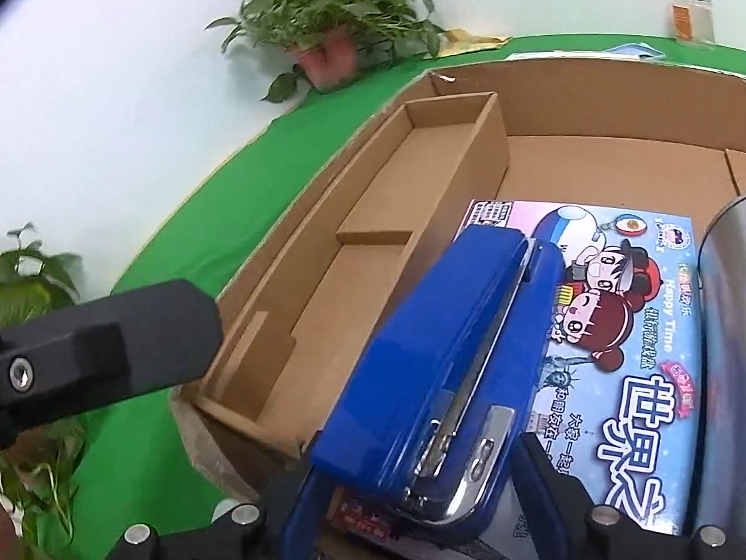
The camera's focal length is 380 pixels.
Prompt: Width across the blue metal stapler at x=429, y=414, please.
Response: Best guess: 0.057 meters.

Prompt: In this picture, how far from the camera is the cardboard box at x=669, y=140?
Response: Approximately 0.238 meters.

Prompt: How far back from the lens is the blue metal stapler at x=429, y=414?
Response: Roughly 0.108 meters from the viewpoint.

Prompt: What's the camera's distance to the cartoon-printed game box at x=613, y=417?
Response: Around 0.116 meters.

